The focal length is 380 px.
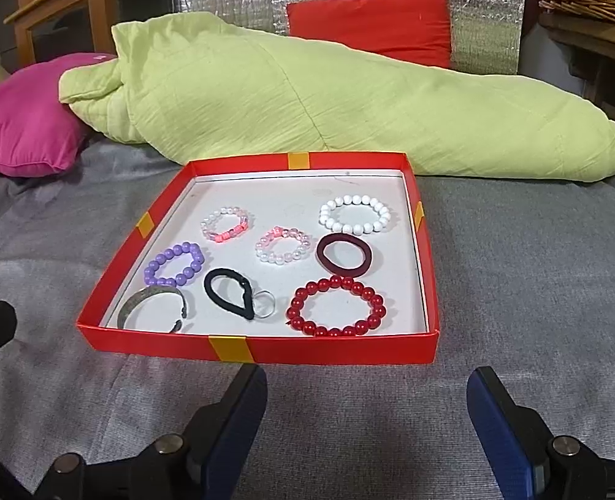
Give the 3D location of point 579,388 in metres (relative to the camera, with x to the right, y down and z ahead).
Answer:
(0.178, 0.091, 0.189)

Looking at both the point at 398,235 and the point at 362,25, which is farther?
the point at 362,25

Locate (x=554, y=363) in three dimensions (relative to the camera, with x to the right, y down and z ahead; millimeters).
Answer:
(168, 78, 210)

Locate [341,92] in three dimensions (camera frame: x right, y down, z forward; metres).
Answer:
(0.038, -0.196, 0.438)

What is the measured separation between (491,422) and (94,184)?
2.145 feet

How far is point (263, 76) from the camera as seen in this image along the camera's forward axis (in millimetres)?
445

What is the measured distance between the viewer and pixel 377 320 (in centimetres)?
24.6

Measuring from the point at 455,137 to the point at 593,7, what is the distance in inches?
17.77

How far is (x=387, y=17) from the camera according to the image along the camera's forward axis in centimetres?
79.7

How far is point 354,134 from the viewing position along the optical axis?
44.6 centimetres

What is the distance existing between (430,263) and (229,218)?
215mm

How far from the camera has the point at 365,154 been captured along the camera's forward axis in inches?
16.68

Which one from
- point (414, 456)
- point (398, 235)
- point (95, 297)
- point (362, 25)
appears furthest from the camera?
point (362, 25)

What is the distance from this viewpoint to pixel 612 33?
428 mm

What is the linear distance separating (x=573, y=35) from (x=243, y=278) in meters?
0.875

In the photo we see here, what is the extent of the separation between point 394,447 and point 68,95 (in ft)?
2.211

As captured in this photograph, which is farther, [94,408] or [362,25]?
[362,25]

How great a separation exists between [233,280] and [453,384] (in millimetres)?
190

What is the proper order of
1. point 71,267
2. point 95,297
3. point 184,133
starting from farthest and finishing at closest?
point 184,133 > point 71,267 > point 95,297

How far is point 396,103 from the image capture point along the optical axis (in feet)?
1.399

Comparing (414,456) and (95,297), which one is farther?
(95,297)

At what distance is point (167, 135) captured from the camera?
1.589 ft

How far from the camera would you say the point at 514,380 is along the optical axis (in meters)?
0.205
